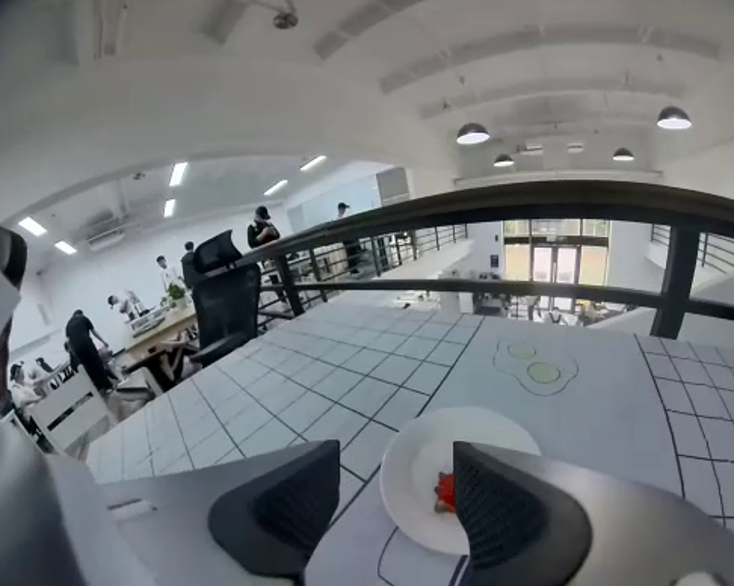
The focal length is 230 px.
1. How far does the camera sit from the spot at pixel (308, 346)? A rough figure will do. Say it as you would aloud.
twenty inches
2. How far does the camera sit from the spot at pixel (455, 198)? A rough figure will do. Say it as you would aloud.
nineteen inches
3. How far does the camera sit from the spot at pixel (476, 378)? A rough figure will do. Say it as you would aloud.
eleven inches
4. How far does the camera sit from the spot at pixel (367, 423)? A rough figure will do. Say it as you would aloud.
ten inches
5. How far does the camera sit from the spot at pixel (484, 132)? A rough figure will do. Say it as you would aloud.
one hundred eleven inches
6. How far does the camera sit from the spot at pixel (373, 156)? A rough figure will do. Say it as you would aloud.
one hundred forty-eight inches
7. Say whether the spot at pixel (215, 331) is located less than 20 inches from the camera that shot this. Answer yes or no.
no
